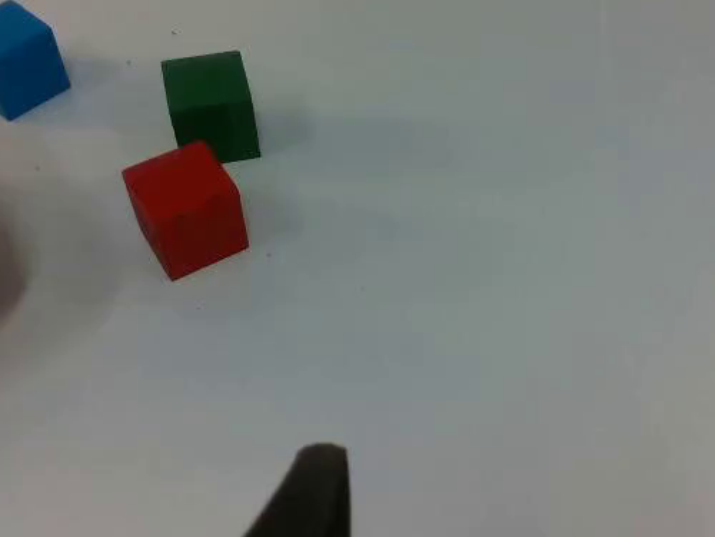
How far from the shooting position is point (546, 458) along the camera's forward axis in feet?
1.39

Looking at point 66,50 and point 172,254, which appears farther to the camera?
point 66,50

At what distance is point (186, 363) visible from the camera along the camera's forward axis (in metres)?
0.47

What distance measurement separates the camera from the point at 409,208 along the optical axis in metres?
0.54

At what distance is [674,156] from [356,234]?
215 millimetres

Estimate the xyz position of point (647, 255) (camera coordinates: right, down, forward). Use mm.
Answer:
(170, -8, 507)

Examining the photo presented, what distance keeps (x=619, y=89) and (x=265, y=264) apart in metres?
0.28

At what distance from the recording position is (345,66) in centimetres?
62.6

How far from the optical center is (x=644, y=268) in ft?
1.64

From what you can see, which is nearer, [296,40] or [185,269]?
[185,269]

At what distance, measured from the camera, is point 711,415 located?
17.21 inches

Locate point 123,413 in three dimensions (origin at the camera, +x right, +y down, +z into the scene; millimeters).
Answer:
(-118, 73, 449)

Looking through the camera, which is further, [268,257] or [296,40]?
[296,40]

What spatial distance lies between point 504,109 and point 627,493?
283 mm

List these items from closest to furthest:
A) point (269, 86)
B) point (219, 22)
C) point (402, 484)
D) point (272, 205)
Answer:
1. point (402, 484)
2. point (272, 205)
3. point (269, 86)
4. point (219, 22)

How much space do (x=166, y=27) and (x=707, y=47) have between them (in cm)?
39.8

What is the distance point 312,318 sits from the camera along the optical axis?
0.48 meters

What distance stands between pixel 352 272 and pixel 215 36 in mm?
250

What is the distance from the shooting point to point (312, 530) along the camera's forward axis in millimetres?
92

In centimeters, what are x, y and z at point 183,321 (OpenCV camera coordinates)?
(-9.6, 2.9, 48.4)

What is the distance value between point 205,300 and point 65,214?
0.11 meters

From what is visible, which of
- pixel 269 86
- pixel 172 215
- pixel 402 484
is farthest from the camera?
pixel 269 86

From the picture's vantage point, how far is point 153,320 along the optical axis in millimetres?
485
